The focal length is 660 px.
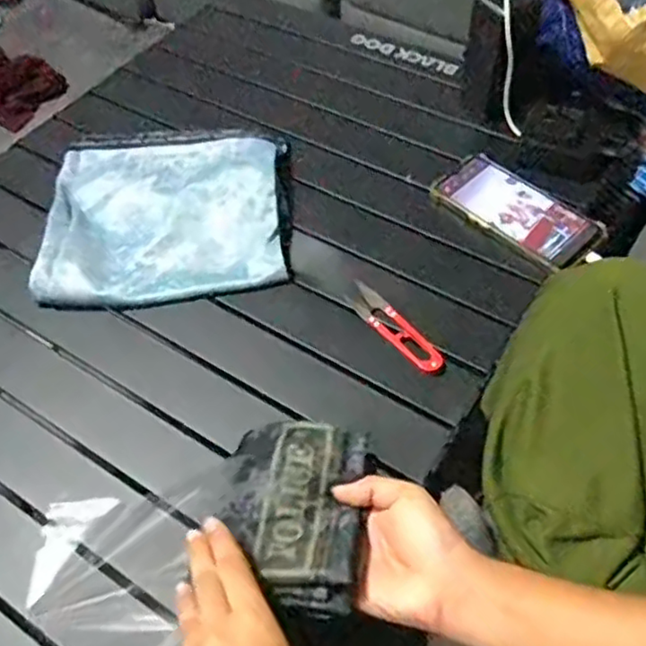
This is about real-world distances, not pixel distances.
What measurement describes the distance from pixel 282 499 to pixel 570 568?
0.612ft

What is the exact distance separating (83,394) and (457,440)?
1.035 ft

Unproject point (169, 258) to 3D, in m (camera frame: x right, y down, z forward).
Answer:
(-0.150, -0.062, 0.638)

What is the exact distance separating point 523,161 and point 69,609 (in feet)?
1.958

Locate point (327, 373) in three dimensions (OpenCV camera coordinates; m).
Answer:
(0.004, 0.044, 0.570)

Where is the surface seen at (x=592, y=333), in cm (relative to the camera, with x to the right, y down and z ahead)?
(17.3, 0.7, 42.2)

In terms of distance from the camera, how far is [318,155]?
0.727m

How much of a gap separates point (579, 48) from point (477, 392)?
16.51 inches

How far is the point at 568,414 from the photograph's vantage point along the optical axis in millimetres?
423

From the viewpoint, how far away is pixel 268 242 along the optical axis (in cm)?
62.7

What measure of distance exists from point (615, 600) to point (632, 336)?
0.507ft

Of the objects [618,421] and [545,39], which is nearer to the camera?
[618,421]

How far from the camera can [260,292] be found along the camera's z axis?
615 mm

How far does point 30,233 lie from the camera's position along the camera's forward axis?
0.680m

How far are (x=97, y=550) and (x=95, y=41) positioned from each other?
176.3cm

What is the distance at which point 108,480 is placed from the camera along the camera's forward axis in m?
0.519

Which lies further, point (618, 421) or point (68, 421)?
point (68, 421)

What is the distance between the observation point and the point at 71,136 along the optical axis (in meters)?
0.769

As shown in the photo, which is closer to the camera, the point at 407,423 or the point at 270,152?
the point at 407,423

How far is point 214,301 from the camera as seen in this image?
616 millimetres

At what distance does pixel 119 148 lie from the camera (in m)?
0.722

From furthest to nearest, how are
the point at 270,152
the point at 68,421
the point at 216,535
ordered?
the point at 270,152 → the point at 68,421 → the point at 216,535

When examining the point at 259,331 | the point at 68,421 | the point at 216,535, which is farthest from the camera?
the point at 259,331
